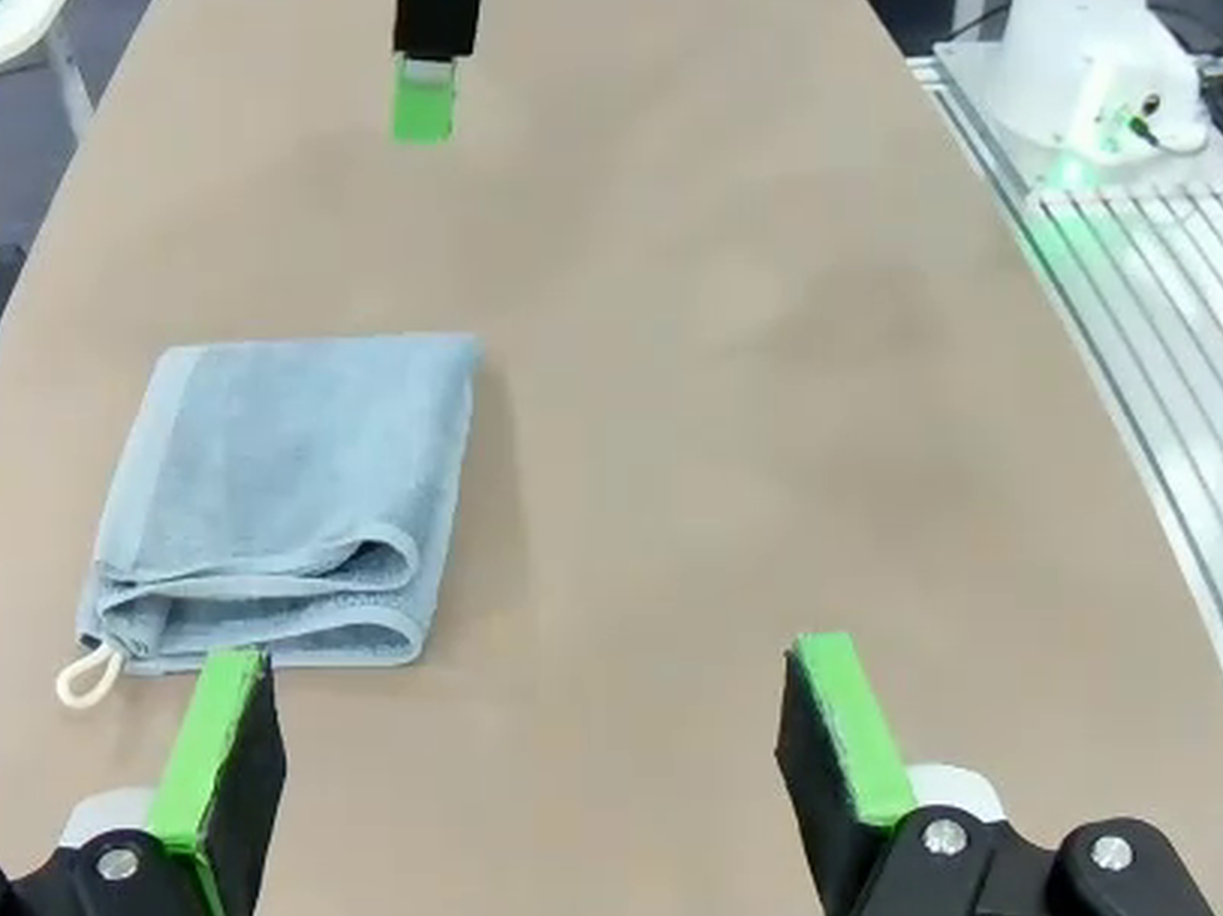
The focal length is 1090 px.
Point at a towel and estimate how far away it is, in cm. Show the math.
Position in the image: (281, 501)
Endpoints: (101, 528), (453, 511)
Apparent span = sqrt((453 - 101)**2 + (528 - 511)**2) = 352 px
True span ~ 15.7 cm
Depth = focal length * true span / apparent span = 1090 * 15.7 / 352 = 48.6 cm
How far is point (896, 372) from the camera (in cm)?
51.6
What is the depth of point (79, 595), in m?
0.47
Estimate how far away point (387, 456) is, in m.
0.49
